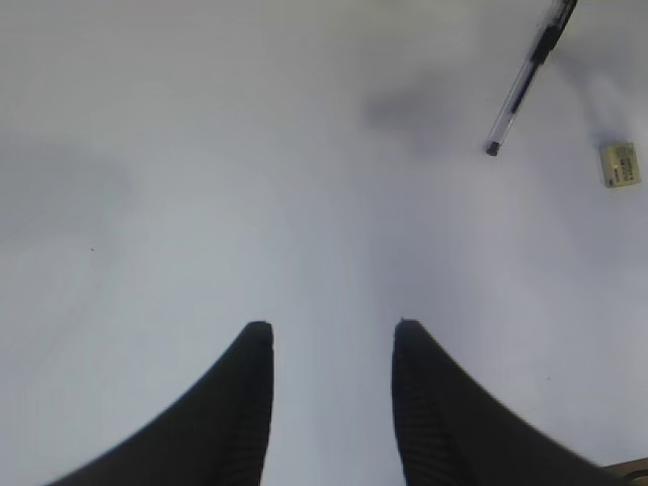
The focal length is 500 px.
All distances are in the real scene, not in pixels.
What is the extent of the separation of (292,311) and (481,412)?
30.0 centimetres

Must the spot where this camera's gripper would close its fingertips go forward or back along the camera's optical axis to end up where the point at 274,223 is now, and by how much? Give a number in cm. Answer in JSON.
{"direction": "forward", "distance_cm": 25.8}

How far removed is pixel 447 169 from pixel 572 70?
0.130 m

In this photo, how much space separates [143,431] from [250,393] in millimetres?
22

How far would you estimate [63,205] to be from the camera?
37.2 cm

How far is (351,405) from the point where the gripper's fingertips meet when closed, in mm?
271

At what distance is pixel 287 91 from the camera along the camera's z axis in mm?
387

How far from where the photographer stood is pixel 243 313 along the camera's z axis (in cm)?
37.2

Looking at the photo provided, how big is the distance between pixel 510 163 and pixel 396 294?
0.448ft

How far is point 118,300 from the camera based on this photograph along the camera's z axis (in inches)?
14.51

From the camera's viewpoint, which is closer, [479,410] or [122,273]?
[479,410]

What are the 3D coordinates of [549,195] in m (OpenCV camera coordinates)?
(0.175, -0.023, 0.391)

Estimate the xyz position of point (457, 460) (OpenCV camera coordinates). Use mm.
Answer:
(18, 33, 70)

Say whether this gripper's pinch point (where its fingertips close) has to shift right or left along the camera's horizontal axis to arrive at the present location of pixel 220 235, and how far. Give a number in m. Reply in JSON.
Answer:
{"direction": "left", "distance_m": 0.081}

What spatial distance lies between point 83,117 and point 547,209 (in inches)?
14.23

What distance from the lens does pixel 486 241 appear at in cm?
38.6

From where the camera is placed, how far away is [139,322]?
0.368m

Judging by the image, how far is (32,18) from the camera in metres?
0.381

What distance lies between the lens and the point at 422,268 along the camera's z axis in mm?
382

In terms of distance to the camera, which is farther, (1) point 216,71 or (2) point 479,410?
(1) point 216,71

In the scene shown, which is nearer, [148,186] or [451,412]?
[451,412]

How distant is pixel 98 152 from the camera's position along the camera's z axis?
0.376 meters

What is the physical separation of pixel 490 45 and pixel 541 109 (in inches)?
2.56

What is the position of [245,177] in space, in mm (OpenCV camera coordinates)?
(-60, -37, 380)

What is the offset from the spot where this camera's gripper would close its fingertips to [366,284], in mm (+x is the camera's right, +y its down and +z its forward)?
(29, 12, 258)
